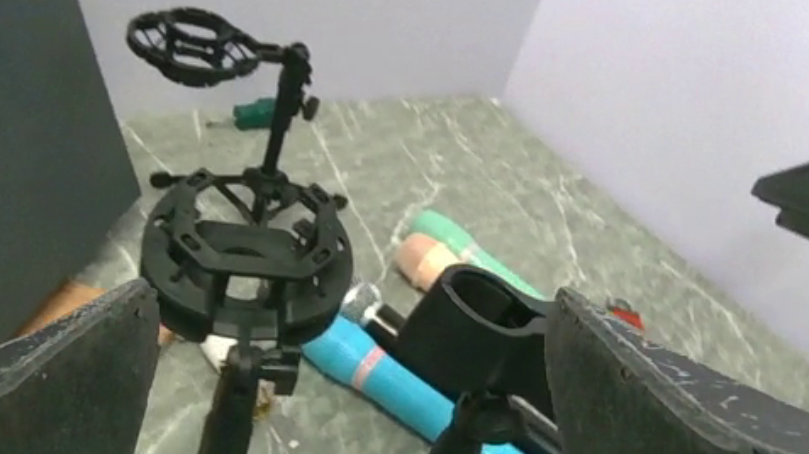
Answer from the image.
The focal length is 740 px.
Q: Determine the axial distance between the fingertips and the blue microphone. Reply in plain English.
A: In the pointing direction, the distance still to close between the jaws and the blue microphone is 18.9 cm.
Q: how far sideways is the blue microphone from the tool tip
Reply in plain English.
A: Compared with the fingertips, the blue microphone sits off to the side by 2.4 cm to the left.
